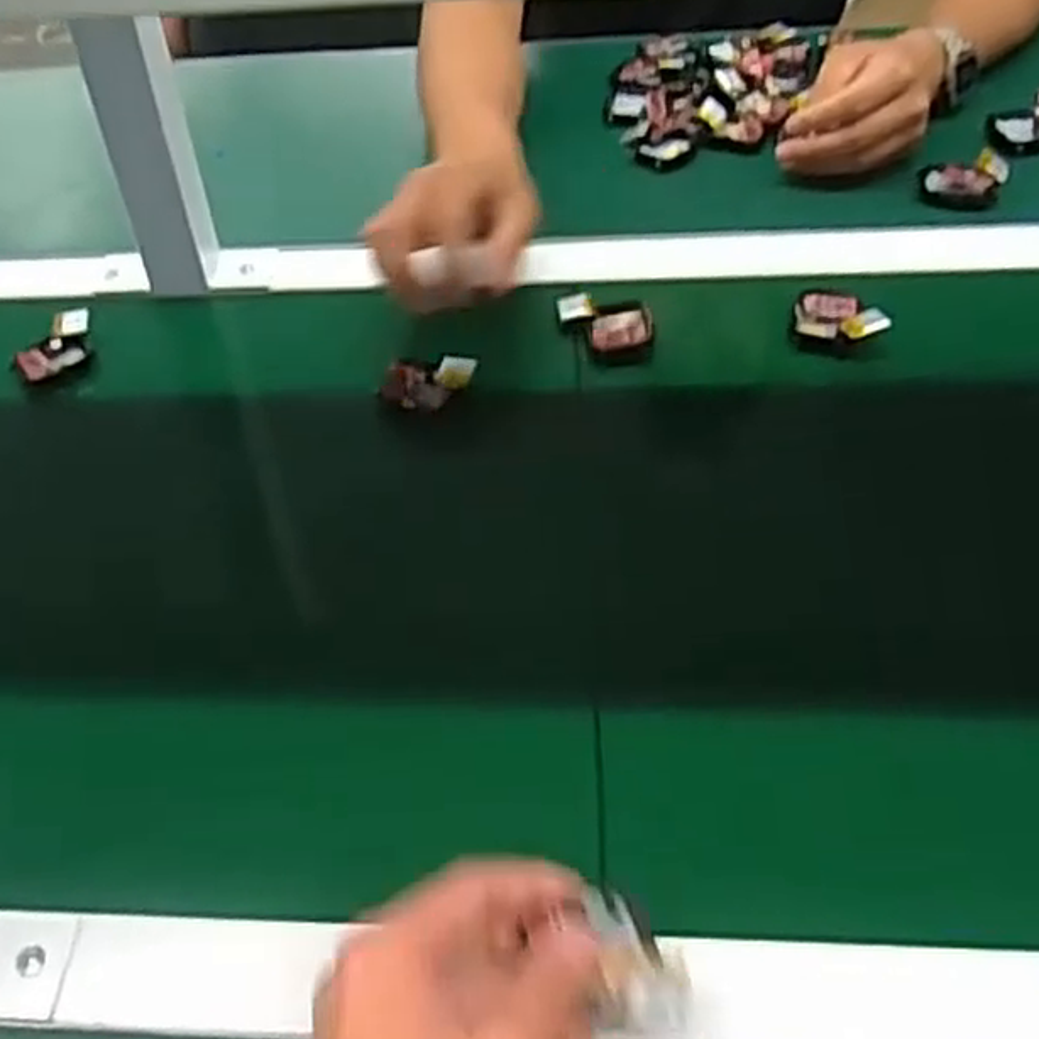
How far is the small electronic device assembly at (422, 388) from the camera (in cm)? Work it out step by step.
Edge pixels: (379, 388), (473, 379)
Actual span ≈ 5.3 cm
Span in the image = √((473 - 379)² + (388 - 379)²) = 94 px
Focal length ≈ 1170 px
Depth = focal length × actual span / span in the image = 1170 × 5.3 / 94 = 66.0 cm
